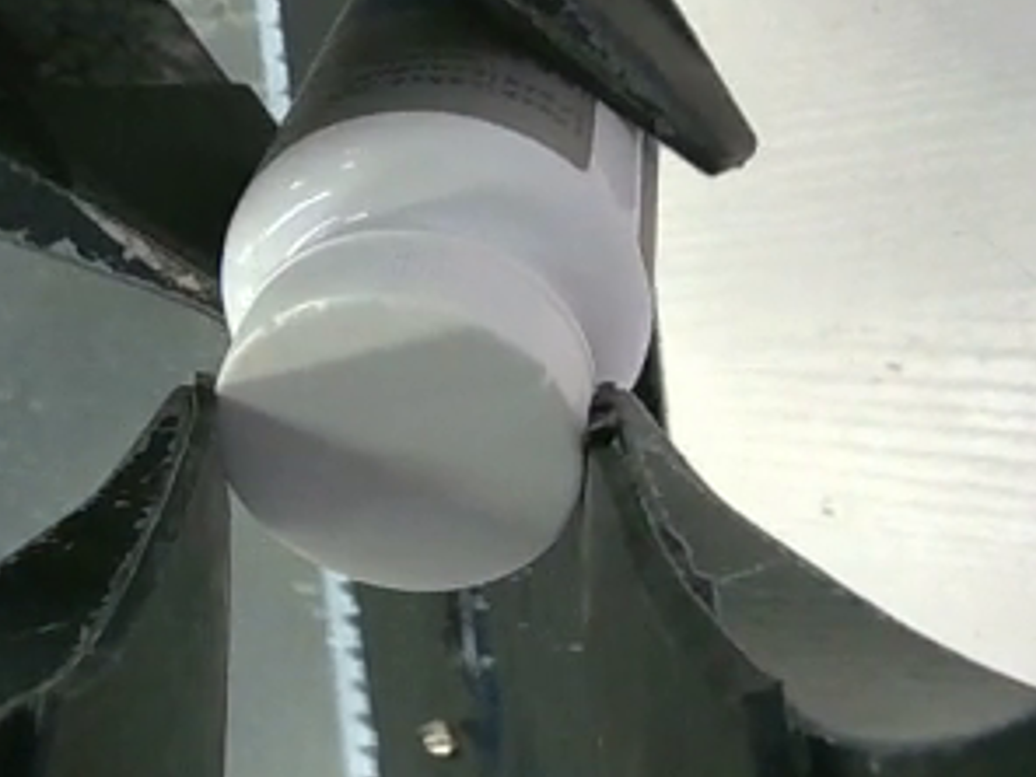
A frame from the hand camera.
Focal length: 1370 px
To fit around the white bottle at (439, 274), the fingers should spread 5 cm.
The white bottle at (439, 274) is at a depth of 13 cm.
